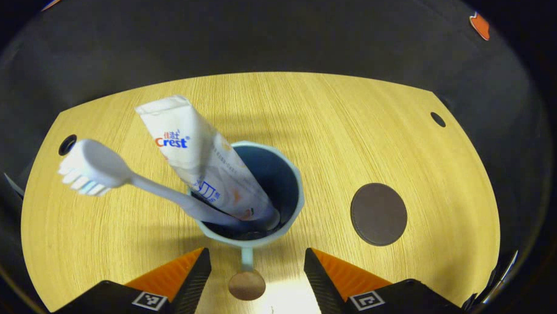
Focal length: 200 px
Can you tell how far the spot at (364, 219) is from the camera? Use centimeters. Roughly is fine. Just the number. 24
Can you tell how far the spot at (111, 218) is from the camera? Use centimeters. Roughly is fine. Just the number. 19
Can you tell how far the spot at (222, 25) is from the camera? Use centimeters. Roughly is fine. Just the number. 26
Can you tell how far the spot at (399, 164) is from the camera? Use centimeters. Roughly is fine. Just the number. 31
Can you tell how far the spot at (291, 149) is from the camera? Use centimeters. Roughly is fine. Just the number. 30
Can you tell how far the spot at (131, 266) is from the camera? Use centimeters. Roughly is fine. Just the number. 16
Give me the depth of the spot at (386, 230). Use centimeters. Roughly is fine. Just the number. 24
